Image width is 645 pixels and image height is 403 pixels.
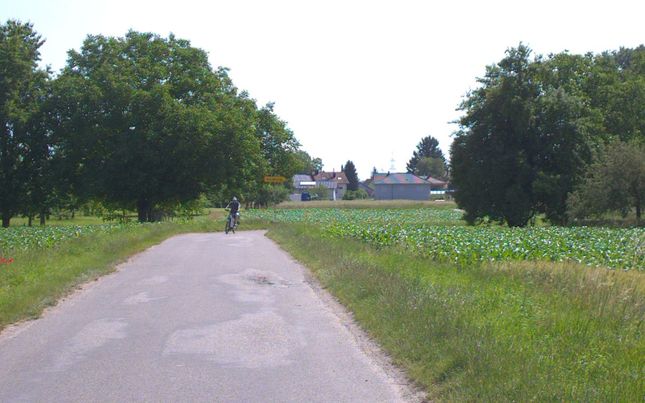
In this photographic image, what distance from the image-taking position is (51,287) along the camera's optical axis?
21059 mm

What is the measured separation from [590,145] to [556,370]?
7001 cm

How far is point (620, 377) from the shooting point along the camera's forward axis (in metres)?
10.1

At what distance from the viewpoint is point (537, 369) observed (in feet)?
32.1

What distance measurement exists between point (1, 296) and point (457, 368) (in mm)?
9586

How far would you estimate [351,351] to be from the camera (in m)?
13.8

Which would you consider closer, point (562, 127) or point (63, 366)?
point (63, 366)

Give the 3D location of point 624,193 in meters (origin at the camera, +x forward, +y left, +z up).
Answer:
(73.66, -14.93, 0.42)

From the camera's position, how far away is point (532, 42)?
80.0m

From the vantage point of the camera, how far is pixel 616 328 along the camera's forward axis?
40.7 ft

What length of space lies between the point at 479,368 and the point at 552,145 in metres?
69.6

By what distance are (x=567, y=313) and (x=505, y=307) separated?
801mm

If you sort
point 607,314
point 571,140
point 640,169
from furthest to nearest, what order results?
point 571,140 > point 640,169 > point 607,314

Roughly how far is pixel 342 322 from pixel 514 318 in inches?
140

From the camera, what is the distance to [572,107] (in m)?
79.3

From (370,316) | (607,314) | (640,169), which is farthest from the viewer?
(640,169)

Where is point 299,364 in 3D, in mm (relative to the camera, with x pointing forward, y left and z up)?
(12838, 201, -1393)

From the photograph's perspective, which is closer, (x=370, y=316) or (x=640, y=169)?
(x=370, y=316)

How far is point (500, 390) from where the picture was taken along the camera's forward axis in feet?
32.5

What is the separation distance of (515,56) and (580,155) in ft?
21.0

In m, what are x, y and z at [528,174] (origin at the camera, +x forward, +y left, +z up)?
(78.43, -10.83, 1.43)

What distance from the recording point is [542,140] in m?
79.7

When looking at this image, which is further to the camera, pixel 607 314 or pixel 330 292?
pixel 330 292
